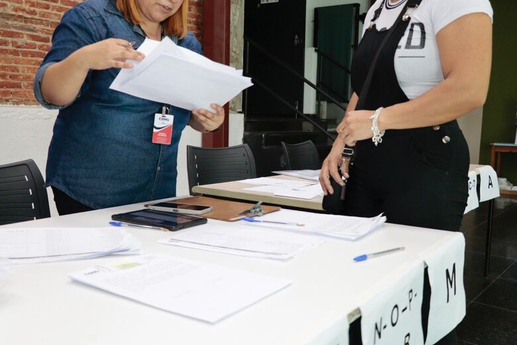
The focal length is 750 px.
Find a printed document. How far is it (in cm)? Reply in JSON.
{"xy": [181, 286], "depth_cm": 117.0}
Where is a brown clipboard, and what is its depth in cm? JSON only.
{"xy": [222, 207], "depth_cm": 171.2}
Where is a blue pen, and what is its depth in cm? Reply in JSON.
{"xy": [265, 221], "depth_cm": 157.7}
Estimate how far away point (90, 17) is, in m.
1.649
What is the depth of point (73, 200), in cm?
170.6
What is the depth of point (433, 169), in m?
1.548
